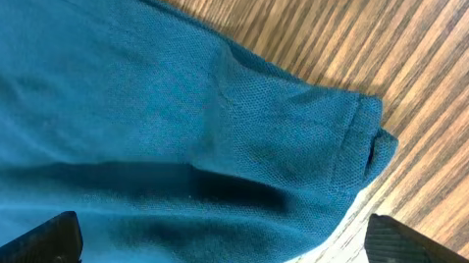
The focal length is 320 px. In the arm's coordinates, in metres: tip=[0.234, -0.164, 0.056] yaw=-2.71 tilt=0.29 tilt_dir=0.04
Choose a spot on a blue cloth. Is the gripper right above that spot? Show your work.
Blue cloth: pixel (103, 113)
Going straight down, the gripper lands at: (267, 142)
Error right in the image ≈ -0.095 m
Error up in the image ≈ 0.005 m
Image right, in the arm's axes = (cos(yaw), sin(yaw)) = (cos(-2.71), sin(-2.71)) = (-0.908, -0.418)
Image up, in the arm's axes = (-sin(yaw), cos(yaw)) = (0.418, -0.908)
Move = error right · image right + error up · image up = -0.095 · (-0.908, -0.418) + 0.005 · (0.418, -0.908) = (0.088, 0.035) m
Target = tip + move = (0.234, -0.164) + (0.088, 0.035) = (0.322, -0.129) m
Length of the move = √(0.088² + 0.035²) = 0.095 m
Lined up (within 0.02 m)? 0.095 ≥ 0.02, so no
